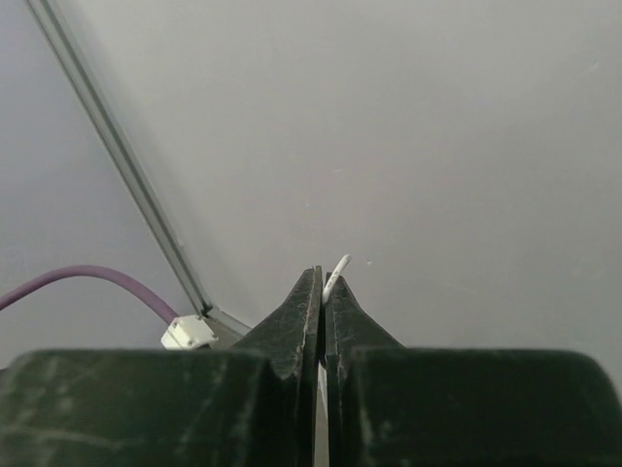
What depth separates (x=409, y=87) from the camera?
28.5 centimetres

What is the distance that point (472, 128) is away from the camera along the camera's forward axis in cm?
26.8

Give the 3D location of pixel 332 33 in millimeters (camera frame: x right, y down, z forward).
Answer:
(16, -145, 305)

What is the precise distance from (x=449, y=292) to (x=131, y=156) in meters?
0.569

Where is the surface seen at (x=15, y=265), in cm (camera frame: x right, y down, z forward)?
(-44.6, 4.8, 65.0)

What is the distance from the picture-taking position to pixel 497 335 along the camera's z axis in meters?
0.351

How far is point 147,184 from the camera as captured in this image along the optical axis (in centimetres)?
73.3

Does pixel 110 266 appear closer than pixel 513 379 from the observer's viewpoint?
No

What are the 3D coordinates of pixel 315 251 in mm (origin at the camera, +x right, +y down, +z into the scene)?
(6, 21, 481)

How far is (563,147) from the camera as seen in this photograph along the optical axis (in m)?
0.235

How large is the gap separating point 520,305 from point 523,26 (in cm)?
19.9

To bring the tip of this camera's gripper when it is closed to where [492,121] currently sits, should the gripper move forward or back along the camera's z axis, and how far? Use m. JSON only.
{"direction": "forward", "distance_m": 0.107}

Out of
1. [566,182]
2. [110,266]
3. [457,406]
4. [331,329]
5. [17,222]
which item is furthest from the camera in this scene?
[110,266]

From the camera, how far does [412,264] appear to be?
378 millimetres

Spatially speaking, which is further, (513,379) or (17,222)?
(17,222)

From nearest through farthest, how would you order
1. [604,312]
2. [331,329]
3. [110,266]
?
[331,329] → [604,312] → [110,266]

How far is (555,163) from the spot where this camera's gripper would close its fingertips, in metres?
0.179

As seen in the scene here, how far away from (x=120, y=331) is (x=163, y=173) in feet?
1.051

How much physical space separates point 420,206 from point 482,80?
11.4 cm

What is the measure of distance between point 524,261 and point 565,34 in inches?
5.92

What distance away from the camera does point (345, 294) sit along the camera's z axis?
0.394 feet

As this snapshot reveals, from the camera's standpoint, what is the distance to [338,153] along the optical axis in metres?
0.367

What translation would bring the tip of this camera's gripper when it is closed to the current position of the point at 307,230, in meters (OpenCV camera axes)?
(-0.007, -0.021, 0.318)

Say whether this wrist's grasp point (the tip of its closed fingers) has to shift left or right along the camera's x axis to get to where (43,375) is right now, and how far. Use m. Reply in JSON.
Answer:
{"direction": "left", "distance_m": 0.025}

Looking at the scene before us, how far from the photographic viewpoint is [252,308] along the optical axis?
0.717m

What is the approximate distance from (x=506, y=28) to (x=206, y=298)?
75.1 cm

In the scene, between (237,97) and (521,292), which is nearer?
(521,292)
